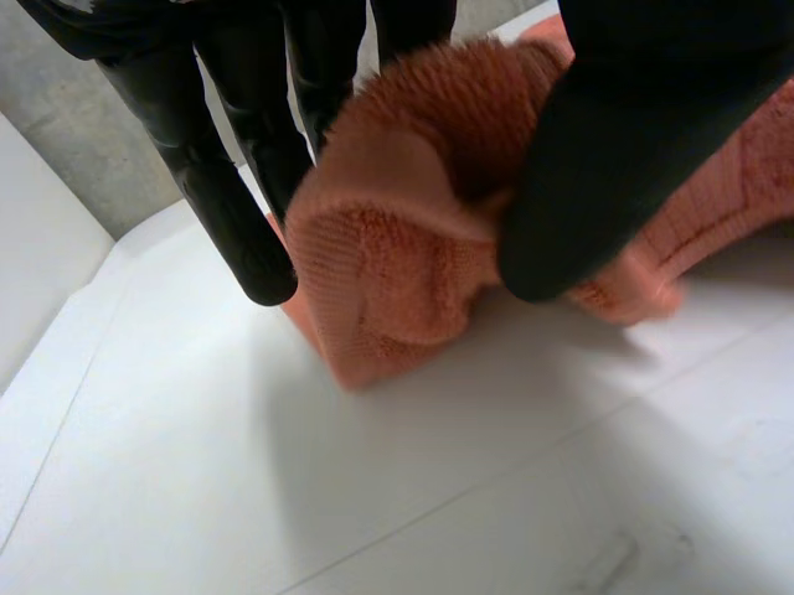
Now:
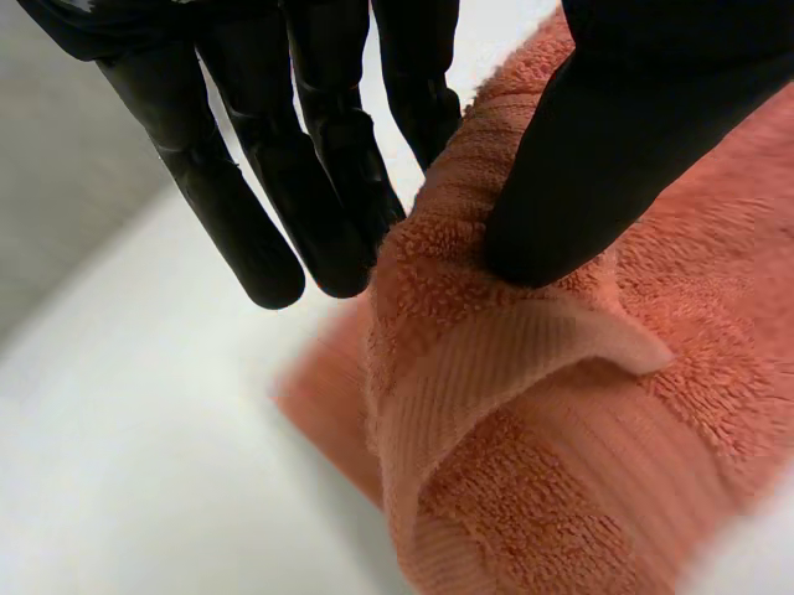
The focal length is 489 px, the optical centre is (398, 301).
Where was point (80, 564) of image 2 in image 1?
[84, 397]
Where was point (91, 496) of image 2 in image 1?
[125, 344]
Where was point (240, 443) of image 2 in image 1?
[265, 328]
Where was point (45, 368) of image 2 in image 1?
[157, 239]
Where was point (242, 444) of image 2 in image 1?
[266, 330]
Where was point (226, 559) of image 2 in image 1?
[191, 435]
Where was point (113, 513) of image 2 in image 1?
[131, 363]
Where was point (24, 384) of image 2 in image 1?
[137, 249]
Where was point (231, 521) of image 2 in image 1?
[216, 399]
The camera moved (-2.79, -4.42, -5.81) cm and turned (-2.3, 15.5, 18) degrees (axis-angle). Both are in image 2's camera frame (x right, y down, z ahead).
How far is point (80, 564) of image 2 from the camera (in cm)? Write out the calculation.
Match in image 1: (84, 397)
Lens distortion: small
Without the rotation = (84, 397) rotated by (2.3, -15.5, -18) degrees = (-81, 535)
Disparity in x = -81 - 80 = -161 px
Pixels from centre = -81 - 398 = -479 px
Depth = (focal length * move right - pixels from centre * move ahead) / disparity = (489 * (-2.79) - (-479) * (-5.81)) / (-161) = (-1364.31 - 2782.99) / (-161) = -4147.3 / (-161) = 25.8 cm
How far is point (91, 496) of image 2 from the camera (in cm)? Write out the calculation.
Match in image 1: (125, 344)
Lens distortion: small
Without the rotation = (125, 344) rotated by (2.3, -15.5, -18) degrees = (-48, 455)
Disparity in x = -48 - 91 = -139 px
Pixels from centre = -48 - 398 = -446 px
Depth = (focal length * move right - pixels from centre * move ahead) / disparity = (489 * (-2.79) - (-446) * (-5.81)) / (-139) = (-1364.31 - 2591.26) / (-139) = -3955.57 / (-139) = 28.5 cm
